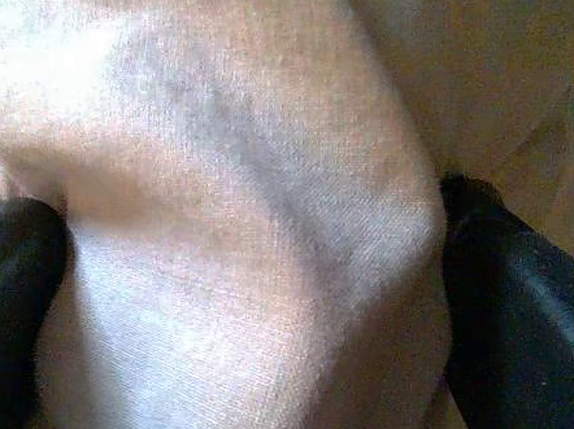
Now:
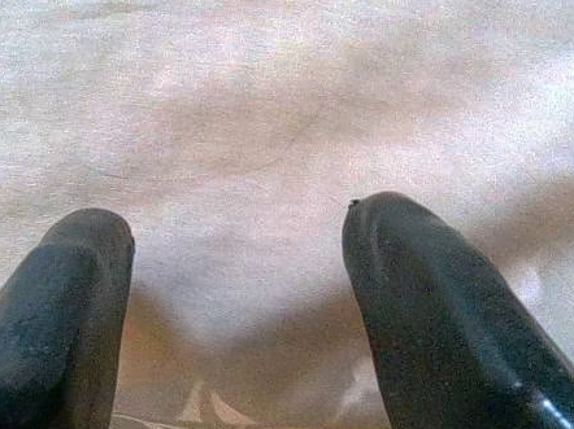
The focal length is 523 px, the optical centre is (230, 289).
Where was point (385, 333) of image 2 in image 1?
on the gripper
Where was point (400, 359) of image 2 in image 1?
on the gripper
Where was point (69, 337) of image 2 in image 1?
on the gripper
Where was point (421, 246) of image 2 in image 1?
on the gripper
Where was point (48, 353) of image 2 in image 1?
on the gripper
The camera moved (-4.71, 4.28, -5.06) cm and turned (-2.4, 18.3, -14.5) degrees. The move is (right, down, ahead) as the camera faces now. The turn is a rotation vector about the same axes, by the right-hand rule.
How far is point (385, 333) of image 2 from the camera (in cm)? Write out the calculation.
Same point in image 1: it moves with the camera, so can't triangulate
Estimated depth ≈ 8.3 cm
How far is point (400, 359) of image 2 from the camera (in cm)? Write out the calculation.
Same point in image 1: it moves with the camera, so can't triangulate
Estimated depth ≈ 7.7 cm
